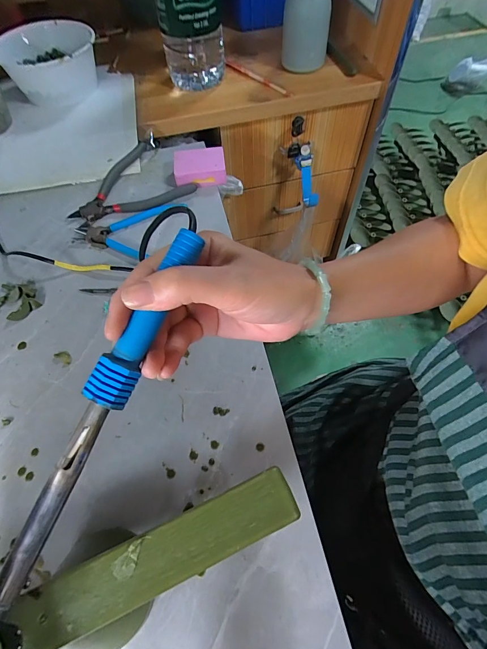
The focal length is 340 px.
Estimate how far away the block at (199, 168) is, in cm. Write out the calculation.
Edges: (173, 166), (225, 166)
Real span across the view ≈ 7.8 cm
Span in the image = 225 − 173 = 52 px
Depth = focal length × real span / span in the image = 340 × 7.8 / 52 = 51.0 cm
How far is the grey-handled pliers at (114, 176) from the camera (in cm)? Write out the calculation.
Edges: (149, 138), (73, 219)
Real span across the view ≈ 16.3 cm
Span in the image = √((149 − 73)² + (219 − 138)²) = 111 px
Depth = focal length × real span / span in the image = 340 × 16.3 / 111 = 49.9 cm
